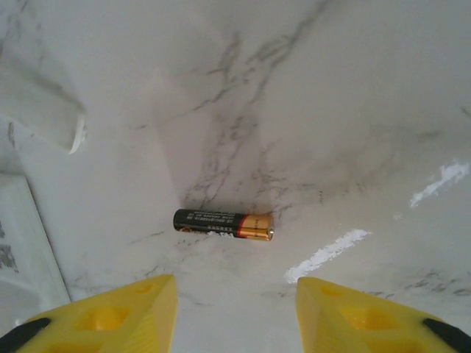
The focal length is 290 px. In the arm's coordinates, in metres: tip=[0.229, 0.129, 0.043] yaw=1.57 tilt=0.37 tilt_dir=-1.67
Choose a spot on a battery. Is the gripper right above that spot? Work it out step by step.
Battery: at (226, 224)
Spot straight below the gripper: (261, 244)
Offset right in the picture ~ -0.014 m
Offset up in the picture ~ 0.007 m
Picture right, in the arm's axes = (cos(yaw), sin(yaw)) = (cos(1.57), sin(1.57)) = (0.001, 1.000)
Picture up, in the arm's axes = (-sin(yaw), cos(yaw)) = (-1.000, 0.001)
Move = offset right * picture right + offset up * picture up = -0.014 * (0.001, 1.000) + 0.007 * (-1.000, 0.001) = (-0.007, -0.014) m
Target = tip + move = (0.229, 0.129) + (-0.007, -0.014) = (0.222, 0.115) m
Distance to move = sqrt((-0.007)**2 + (-0.014)**2) = 0.016 m
Lined up (within 0.02 m)? 0.016 < 0.02, so yes
